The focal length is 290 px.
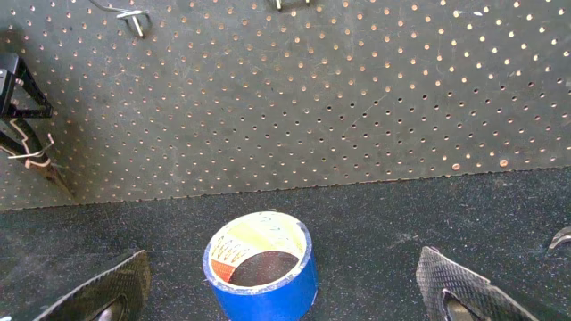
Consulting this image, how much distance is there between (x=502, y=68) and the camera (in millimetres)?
292

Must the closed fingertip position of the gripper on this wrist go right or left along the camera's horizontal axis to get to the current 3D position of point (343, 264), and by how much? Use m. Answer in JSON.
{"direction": "right", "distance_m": 0.055}

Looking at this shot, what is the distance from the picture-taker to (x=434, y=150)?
0.340 meters

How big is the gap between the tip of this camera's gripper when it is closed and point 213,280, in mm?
154

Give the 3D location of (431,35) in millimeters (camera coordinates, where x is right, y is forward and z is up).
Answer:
(145, 285, 126)

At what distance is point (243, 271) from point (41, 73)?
13.37 inches

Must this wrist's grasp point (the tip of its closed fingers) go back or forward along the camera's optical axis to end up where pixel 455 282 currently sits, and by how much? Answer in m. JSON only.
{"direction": "back", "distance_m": 0.022}

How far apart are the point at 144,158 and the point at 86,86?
0.359ft

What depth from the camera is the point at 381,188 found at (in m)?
0.358

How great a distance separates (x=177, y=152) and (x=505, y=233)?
0.372 metres

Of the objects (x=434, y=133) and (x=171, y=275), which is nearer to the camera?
(x=171, y=275)

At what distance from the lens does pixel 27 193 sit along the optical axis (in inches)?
17.65

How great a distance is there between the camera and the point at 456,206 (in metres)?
0.310

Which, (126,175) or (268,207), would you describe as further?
(126,175)

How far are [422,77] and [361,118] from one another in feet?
0.243

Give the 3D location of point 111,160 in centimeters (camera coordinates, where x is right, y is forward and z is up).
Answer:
(-23.7, 40.0, 0.5)

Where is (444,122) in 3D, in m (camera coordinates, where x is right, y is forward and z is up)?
(0.179, 0.324, 0.045)

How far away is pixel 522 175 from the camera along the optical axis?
334 millimetres

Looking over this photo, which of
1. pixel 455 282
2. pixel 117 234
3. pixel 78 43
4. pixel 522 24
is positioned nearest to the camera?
pixel 455 282

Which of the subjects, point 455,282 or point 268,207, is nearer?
point 455,282

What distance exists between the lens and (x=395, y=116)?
0.327m

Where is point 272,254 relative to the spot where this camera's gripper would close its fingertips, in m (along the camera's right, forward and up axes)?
(-0.012, 0.201, -0.063)

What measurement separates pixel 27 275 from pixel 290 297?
1.052 feet

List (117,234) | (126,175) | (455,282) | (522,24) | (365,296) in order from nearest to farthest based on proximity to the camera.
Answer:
(455,282), (365,296), (522,24), (117,234), (126,175)

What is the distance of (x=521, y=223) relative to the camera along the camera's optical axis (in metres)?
0.278

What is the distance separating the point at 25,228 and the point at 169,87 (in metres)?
0.307

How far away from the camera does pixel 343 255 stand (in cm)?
28.3
